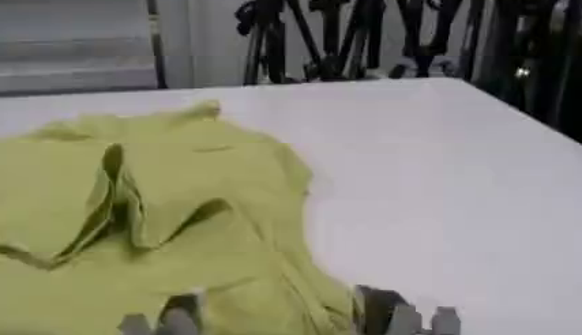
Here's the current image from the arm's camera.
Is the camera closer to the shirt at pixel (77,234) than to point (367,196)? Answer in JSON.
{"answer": true}
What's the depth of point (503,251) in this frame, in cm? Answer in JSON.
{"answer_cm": 27.9}
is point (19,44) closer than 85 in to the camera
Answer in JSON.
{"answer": true}
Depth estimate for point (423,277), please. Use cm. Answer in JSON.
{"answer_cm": 25.8}
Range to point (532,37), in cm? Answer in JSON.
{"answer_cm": 120.5}
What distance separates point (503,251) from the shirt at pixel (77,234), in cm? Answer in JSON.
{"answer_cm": 26.8}
